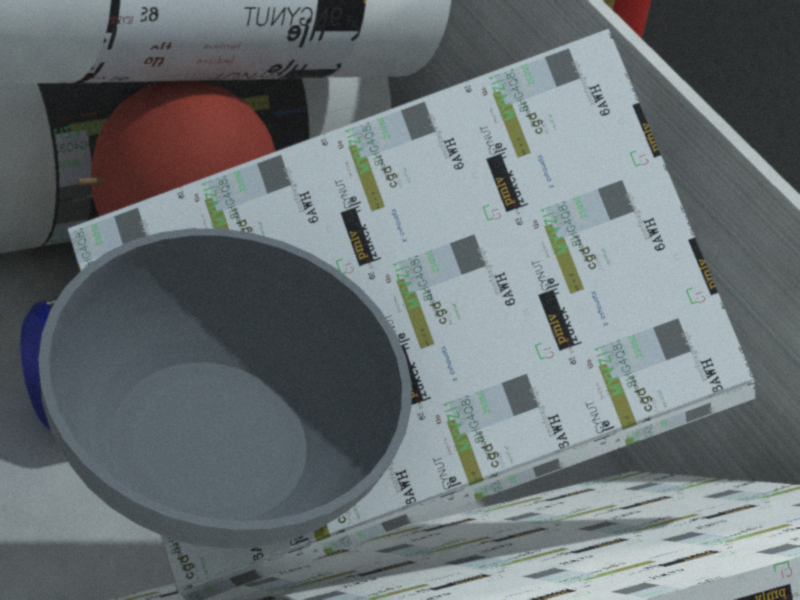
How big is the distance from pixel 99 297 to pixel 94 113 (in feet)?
0.790

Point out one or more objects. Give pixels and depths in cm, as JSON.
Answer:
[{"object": "bowl", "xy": [223, 386], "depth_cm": 74.3}]

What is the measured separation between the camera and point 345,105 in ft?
3.286

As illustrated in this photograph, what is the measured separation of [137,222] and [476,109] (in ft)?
0.390

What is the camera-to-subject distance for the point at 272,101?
0.986 m

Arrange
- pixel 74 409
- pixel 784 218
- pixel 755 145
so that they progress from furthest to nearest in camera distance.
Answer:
pixel 755 145 → pixel 784 218 → pixel 74 409

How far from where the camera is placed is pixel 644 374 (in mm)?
732

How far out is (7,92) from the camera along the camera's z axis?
93.9 cm

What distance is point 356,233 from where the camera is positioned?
762 millimetres

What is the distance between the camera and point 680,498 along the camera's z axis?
0.795 metres

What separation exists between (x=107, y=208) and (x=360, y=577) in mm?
222

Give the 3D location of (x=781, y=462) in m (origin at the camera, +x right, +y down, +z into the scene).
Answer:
(0.137, 0.059, 0.838)

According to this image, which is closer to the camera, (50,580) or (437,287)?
(437,287)

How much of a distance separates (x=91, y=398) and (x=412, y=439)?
0.101 m

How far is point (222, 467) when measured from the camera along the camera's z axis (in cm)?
72.3

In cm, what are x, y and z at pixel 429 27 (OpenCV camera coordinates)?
(1.2, -10.9, 92.7)

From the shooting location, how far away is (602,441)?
2.399 feet

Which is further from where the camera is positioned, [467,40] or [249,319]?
[467,40]
